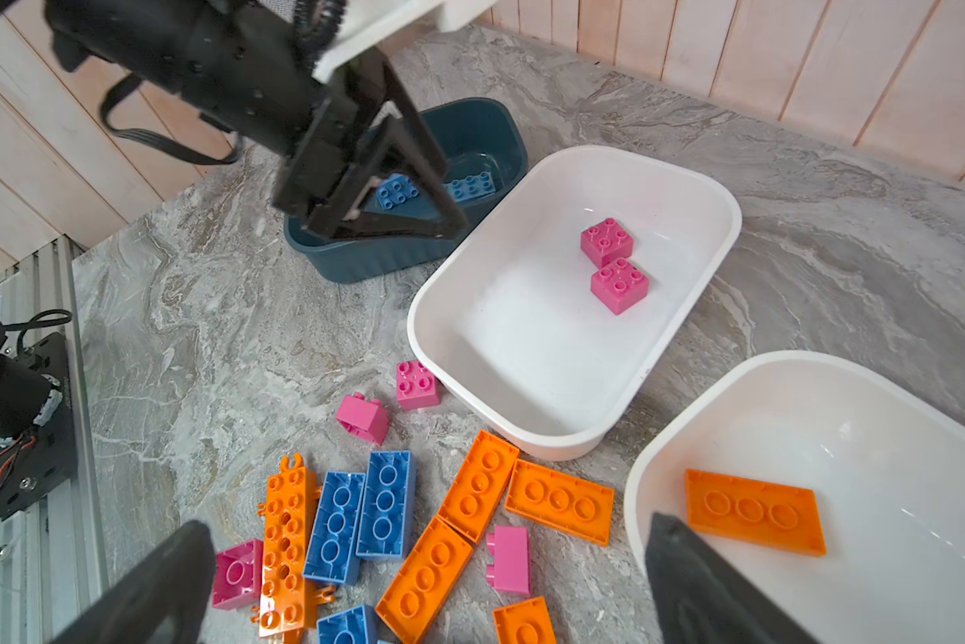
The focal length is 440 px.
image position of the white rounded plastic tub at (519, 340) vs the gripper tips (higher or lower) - Higher.
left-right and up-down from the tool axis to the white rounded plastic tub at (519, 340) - In the tool frame, pointing the fingers straight at the white rounded plastic tub at (519, 340) calls for a shift of 8 centimetres to the right and 12 centimetres down.
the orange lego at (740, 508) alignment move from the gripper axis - Aligning the claw with the orange lego at (740, 508) in the gripper's frame takes 19 centimetres to the right and 14 centimetres down.
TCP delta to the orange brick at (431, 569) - 1 centimetre to the right / 19 centimetres down / 11 centimetres forward.
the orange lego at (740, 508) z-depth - 26 centimetres.
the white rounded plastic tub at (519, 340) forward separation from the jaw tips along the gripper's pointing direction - 25 centimetres.
